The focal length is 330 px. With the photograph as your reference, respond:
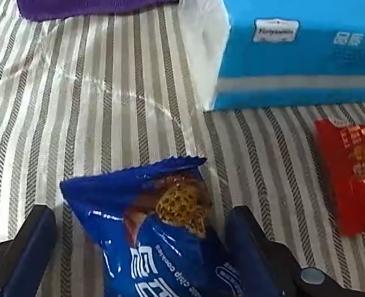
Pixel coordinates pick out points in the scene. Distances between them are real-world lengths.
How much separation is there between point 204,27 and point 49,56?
89 millimetres

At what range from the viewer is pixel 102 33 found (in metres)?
0.18

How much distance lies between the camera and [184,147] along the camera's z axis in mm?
144

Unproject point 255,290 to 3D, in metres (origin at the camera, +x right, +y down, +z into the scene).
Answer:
(0.022, 0.040, 0.086)

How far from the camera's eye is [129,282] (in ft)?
0.33

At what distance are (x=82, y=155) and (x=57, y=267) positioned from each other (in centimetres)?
4.9

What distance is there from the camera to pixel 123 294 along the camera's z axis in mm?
99

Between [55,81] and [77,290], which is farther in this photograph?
[55,81]

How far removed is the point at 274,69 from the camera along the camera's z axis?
0.440 feet

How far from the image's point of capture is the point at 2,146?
0.13 meters

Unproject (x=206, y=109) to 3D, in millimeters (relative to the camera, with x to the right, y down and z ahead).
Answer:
(11, -18, 154)

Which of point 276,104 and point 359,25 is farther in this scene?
point 276,104

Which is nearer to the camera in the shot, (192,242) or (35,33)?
(192,242)

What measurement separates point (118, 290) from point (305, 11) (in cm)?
12.3

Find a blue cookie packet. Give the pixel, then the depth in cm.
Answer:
[163, 248], 10.2 cm

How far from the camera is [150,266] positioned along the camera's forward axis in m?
0.10

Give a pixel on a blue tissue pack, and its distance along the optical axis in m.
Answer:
(324,28), 0.117 m

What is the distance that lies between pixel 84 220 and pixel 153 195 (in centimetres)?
2.5

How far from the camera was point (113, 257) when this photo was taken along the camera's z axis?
4.01 inches
